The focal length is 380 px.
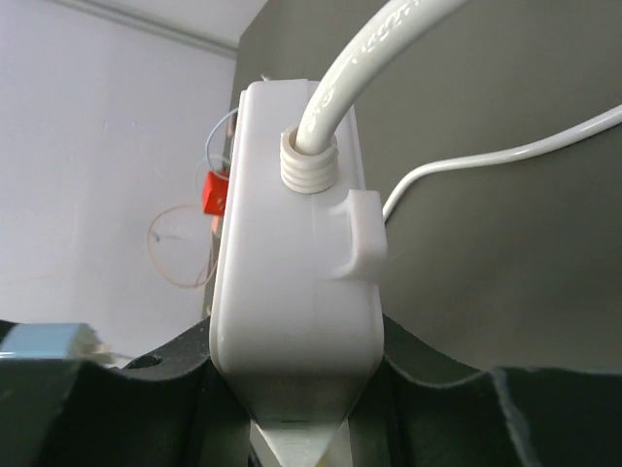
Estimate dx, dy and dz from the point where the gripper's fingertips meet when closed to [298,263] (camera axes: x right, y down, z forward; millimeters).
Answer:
(1, -15, -71)

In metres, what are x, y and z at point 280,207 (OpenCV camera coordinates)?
(-0.007, -0.006, 0.085)

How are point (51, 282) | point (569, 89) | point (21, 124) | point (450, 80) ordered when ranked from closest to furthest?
point (569, 89), point (450, 80), point (21, 124), point (51, 282)

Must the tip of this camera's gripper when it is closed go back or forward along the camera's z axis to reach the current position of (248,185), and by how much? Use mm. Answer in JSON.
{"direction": "back", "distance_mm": 61}

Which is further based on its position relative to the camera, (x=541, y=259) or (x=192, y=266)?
(x=192, y=266)

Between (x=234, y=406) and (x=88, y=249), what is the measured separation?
2.942ft

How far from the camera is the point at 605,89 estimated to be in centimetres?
17.2

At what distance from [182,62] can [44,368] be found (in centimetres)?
98.0

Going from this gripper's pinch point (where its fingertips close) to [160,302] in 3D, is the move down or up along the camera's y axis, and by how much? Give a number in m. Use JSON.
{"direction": "down", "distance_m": 0.139}

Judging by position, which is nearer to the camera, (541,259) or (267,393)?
(267,393)

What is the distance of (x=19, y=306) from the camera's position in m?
0.804

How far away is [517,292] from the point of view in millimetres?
199

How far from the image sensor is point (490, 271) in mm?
216

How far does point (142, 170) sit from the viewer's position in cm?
87.2

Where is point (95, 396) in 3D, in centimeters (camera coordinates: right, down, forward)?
(-2.1, 1.6, 3.7)

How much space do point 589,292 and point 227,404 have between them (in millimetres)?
168

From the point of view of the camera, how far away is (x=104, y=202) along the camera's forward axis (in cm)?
84.7

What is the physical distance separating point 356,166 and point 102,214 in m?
0.897

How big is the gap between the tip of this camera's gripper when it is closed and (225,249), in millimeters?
71

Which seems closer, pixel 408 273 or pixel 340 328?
pixel 340 328

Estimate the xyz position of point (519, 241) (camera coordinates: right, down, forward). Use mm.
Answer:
(111, 3, 201)

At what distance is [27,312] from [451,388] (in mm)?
1003

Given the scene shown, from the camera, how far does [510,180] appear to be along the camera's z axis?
0.210 meters

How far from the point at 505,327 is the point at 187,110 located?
0.870 metres

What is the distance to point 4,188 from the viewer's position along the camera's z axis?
2.525 ft

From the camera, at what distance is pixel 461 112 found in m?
0.248

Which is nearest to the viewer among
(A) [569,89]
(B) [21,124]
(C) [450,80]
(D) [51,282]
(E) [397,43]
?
(E) [397,43]
